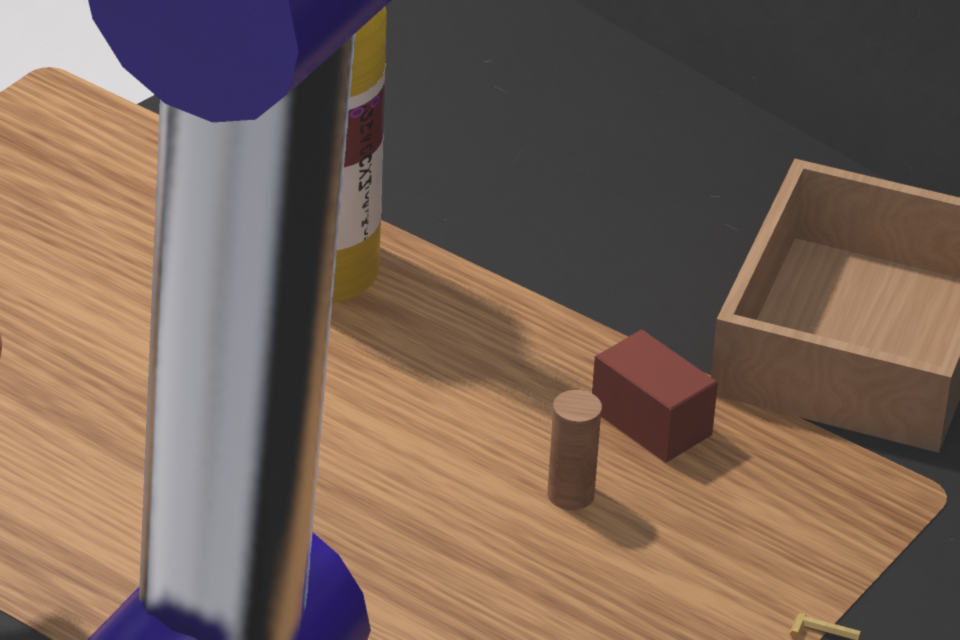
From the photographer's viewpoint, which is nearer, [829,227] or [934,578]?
[934,578]

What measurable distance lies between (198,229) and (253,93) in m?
0.106

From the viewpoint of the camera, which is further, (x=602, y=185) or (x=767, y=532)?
(x=602, y=185)

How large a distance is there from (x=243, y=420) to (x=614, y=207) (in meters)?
0.674

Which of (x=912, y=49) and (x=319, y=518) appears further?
(x=912, y=49)

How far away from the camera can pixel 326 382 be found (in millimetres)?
2084

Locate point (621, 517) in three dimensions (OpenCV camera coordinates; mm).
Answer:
(80, 112, 2003)

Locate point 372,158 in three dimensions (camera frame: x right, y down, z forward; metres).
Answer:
(-0.063, -0.095, 2.094)

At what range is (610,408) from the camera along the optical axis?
2058 mm

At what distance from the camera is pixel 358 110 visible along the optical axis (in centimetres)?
206.0

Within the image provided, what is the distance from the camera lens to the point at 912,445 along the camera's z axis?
206.0 centimetres

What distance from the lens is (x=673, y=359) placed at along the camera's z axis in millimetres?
2047

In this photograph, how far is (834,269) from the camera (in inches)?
85.91

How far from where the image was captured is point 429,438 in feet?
6.723

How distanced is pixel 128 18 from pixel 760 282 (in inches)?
29.29

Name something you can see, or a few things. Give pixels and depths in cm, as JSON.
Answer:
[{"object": "bin", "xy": [849, 308], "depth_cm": 215.3}, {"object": "hex key", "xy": [822, 627], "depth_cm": 193.4}]

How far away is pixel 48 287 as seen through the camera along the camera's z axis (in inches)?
84.37

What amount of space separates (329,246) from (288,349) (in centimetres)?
5.2
